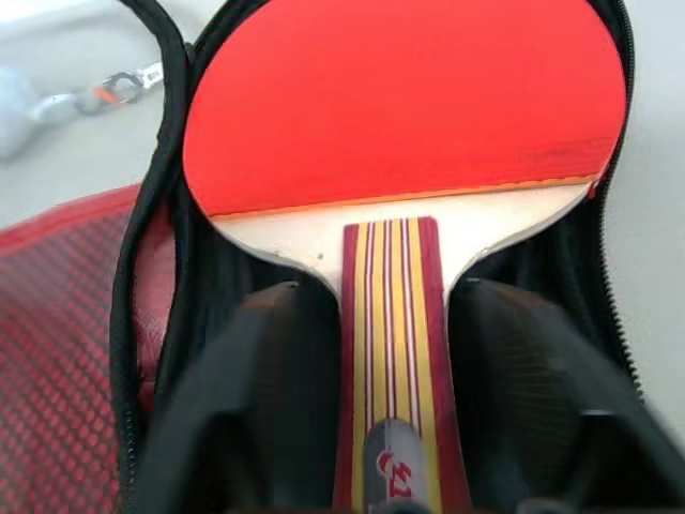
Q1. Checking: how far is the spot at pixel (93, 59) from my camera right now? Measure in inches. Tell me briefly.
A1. Estimated at 8.3 inches.

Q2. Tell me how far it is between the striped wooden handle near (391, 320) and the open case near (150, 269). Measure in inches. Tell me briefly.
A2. I'd say 3.1 inches.

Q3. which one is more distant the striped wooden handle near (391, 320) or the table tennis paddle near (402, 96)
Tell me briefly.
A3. It's the table tennis paddle.

